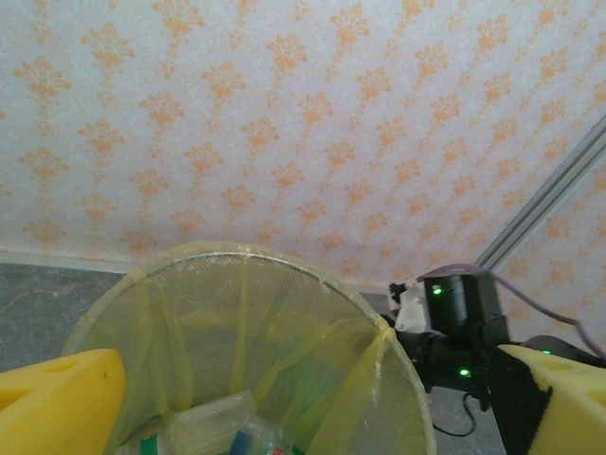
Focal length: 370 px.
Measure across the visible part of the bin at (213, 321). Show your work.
Real span ≈ 25.7 cm
Edges: (65, 347), (401, 349)
Span in the image = sqrt((401 - 65)^2 + (349 - 347)^2) = 336 px
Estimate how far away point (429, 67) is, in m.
0.57
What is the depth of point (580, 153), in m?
0.73
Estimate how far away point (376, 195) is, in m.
0.71
